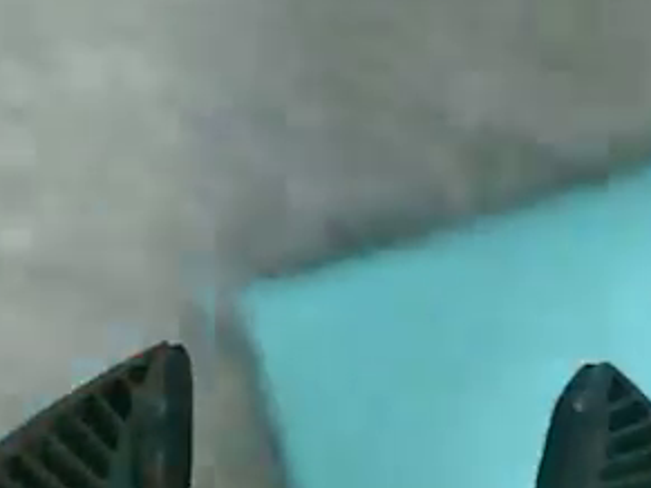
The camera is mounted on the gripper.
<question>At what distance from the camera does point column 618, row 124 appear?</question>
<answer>7.4 inches</answer>
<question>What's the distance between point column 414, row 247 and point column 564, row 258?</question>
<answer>1.0 inches</answer>
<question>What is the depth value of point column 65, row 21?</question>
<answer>6.6 inches</answer>
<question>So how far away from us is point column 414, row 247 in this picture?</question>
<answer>6.9 inches</answer>
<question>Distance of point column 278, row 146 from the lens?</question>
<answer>7.0 inches</answer>
